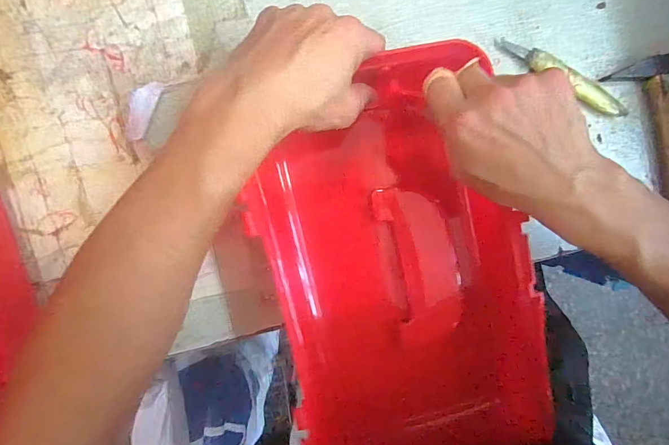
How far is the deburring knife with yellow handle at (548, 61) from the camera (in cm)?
38.0
